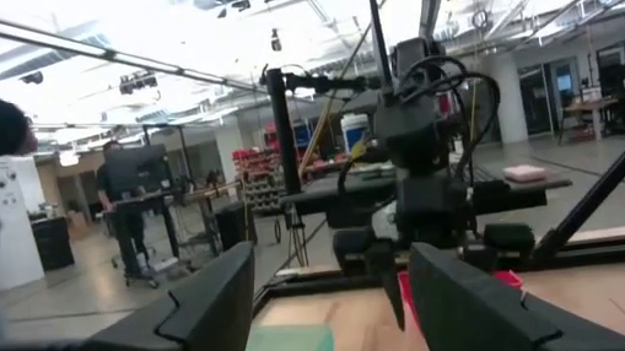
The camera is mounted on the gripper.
Question: How far apart are the spot at (x=297, y=38) and the spot at (x=156, y=102) in real space, point to point? Use a full sentence.
Answer: The vector from the spot at (x=297, y=38) to the spot at (x=156, y=102) has a length of 1.87 metres.

Question: How far apart are the spot at (x=119, y=174) and the spot at (x=296, y=41) in real space, point to point? Use a full sentence.
Answer: The vector from the spot at (x=119, y=174) to the spot at (x=296, y=41) has a length of 2.52 metres.

Question: How far apart are the spot at (x=596, y=101) and the spot at (x=162, y=102) in real space, point to point? Use a full sentence.
Answer: The vector from the spot at (x=596, y=101) to the spot at (x=162, y=102) has a length of 5.18 metres.

Question: Given the spot at (x=119, y=174) and the spot at (x=596, y=101), return the one closer to the camera. Use a full sentence.
Answer: Comparing the spot at (x=119, y=174) and the spot at (x=596, y=101), the smaller distance from the camera belongs to the spot at (x=119, y=174).

Question: Range to the spot at (x=263, y=31)? Use a full sentence.
Answer: The image puts the spot at (x=263, y=31) at a depth of 4.67 metres.

Question: So is the spot at (x=156, y=102) further from the camera than 2 metres, would you say? Return a boolean.
Answer: true

